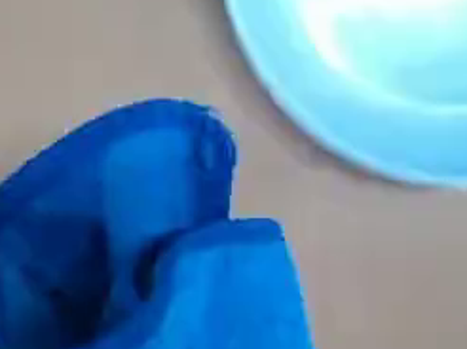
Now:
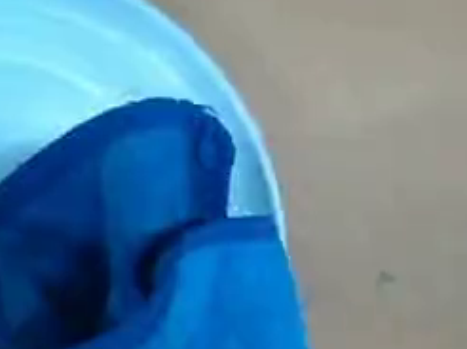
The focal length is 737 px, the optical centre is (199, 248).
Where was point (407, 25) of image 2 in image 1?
out of view
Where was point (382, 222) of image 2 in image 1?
out of view
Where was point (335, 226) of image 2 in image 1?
out of view
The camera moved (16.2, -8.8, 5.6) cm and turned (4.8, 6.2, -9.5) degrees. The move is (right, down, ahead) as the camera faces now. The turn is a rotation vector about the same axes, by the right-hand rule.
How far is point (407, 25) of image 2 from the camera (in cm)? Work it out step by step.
Match in image 1: out of view, so can't triangulate
Depth ≈ 26.2 cm
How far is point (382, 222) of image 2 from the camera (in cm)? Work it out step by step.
Match in image 1: out of view, so can't triangulate
Depth ≈ 27.0 cm
